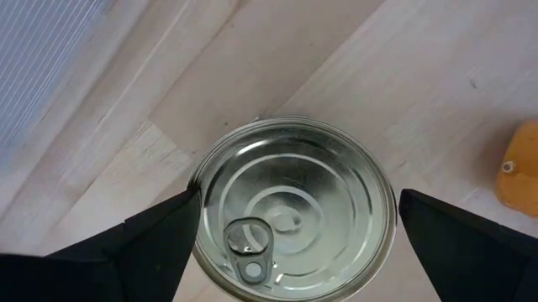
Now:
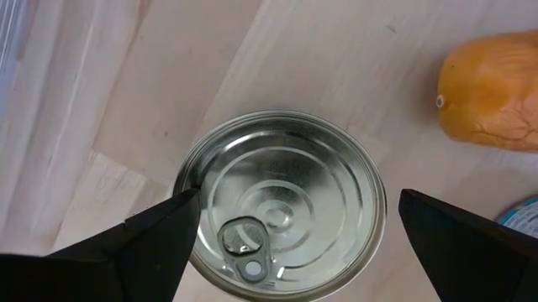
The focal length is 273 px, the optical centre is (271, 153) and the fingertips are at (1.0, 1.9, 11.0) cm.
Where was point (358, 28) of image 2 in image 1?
[442, 74]
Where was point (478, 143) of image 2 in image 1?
[531, 216]
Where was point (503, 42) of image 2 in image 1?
out of view
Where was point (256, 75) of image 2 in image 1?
[332, 92]
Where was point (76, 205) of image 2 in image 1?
[114, 168]
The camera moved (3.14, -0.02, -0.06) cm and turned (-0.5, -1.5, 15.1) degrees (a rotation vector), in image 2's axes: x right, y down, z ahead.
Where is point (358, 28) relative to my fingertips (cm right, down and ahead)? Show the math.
In image 1: (442, 74)
Lens distortion: small
Corrected for the turn = (442, 74) rotated by (0.5, 1.5, -15.1) degrees = (425, 27)
Disparity in x = 425 - 358 = 67 px
Pixels from centre = 425 - 271 = 154 px
Depth = (focal length * move right - pixels from centre * move ahead) / disparity = (273 * 3.14 - 154 * (-0.06)) / 67 = (857.22 - (-9.24)) / 67 = 866.46 / 67 = 12.9 cm
Right of the camera = (x - centre x) * depth / focal length = (358 - 271) * 12.9 / 273 = 4.1 cm
Down from the camera = (y - centre y) * depth / focal length = (28 - 153) * 12.9 / 273 = -5.9 cm
Offset = (right, down, depth) - fingertips = (4.1, -5.9, 12.9) - (1.0, 1.9, 11.0) = (3.1, -7.8, 1.9) cm
Would closing now pinch that exact spot? no
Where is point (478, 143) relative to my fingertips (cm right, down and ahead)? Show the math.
In image 1: (531, 216)
Lens distortion: small
Corrected for the turn = (531, 216) rotated by (0.5, 1.5, -15.1) degrees = (552, 143)
Disparity in x = 552 - 478 = 74 px
Pixels from centre = 552 - 271 = 281 px
Depth = (focal length * move right - pixels from centre * move ahead) / disparity = (273 * 3.14 - 281 * (-0.06)) / 74 = (857.22 - (-16.86)) / 74 = 874.08 / 74 = 11.8 cm
Right of the camera: about 9.1 cm
Down from the camera: about -0.4 cm
Offset = (right, down, depth) - fingertips = (9.1, -0.4, 11.8) - (1.0, 1.9, 11.0) = (8.1, -2.3, 0.8) cm
Would closing now pinch that exact spot? no
